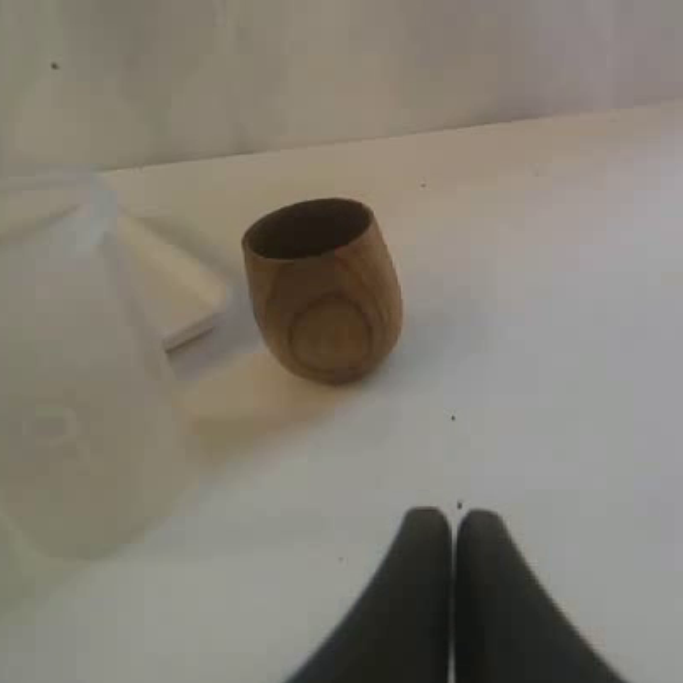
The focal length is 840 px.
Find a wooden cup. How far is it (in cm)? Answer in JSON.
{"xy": [320, 267], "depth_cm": 41.6}
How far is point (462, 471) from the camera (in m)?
0.395
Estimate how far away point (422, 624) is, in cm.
8.7
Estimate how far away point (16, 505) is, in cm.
36.2
